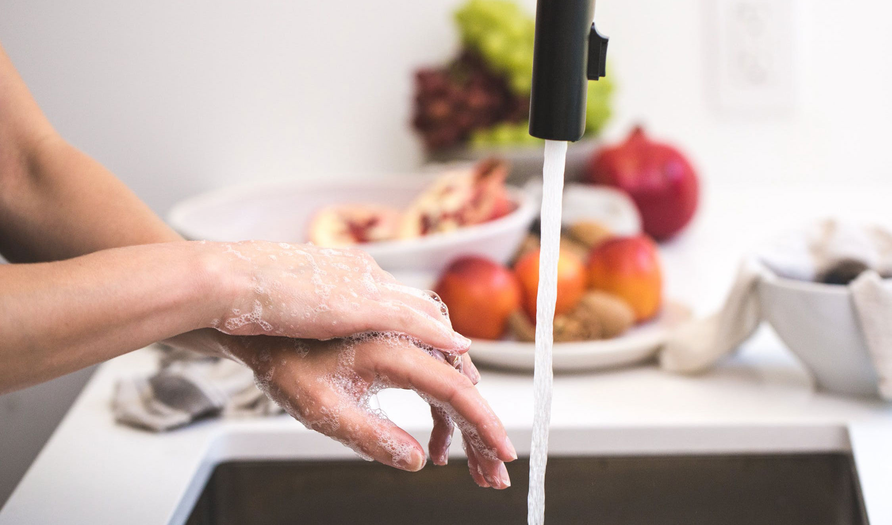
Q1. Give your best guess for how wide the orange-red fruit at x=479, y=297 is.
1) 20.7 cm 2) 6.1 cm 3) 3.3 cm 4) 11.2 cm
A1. 2

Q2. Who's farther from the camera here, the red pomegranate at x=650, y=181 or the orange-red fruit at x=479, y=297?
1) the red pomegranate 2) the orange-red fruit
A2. 1

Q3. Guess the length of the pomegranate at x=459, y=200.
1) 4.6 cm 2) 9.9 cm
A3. 2

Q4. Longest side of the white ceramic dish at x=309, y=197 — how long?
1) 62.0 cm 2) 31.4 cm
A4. 2

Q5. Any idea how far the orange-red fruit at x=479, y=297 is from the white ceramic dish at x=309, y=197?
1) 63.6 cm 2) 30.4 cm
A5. 2

